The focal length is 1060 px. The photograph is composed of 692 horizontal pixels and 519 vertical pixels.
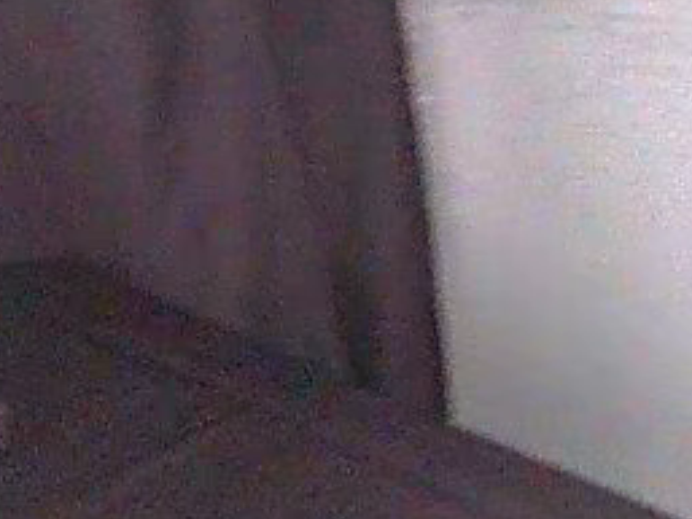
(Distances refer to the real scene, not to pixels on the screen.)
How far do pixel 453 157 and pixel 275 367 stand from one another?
329 mm

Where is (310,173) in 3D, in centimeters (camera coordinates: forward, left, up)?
(90.2, 3.1, 7.4)

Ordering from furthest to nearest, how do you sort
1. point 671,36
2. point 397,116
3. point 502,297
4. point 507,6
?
1. point 502,297
2. point 397,116
3. point 507,6
4. point 671,36

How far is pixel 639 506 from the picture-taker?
1.637ft

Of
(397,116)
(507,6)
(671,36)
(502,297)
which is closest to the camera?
(671,36)

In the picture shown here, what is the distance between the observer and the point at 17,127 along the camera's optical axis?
80.7 centimetres

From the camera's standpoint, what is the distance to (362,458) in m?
0.555

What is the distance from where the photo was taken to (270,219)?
91.3cm

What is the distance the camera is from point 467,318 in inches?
38.16

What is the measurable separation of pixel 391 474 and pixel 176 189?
0.407 m

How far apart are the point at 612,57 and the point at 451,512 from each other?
1.276 ft

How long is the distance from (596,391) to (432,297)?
0.513ft

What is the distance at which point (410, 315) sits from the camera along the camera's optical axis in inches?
37.35

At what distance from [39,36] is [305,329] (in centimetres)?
35.1

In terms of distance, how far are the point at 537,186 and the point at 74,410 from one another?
414 millimetres

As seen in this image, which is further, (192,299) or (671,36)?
(192,299)

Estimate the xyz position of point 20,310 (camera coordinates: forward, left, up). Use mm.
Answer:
(764, 240, -38)

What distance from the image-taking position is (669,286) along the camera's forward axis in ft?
2.662

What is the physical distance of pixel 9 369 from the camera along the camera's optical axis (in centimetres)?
68.6

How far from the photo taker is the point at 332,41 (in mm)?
849

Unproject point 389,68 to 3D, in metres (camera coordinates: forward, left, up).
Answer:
(0.854, -0.033, 0.154)

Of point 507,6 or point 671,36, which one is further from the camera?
point 507,6

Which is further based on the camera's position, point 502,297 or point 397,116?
point 502,297
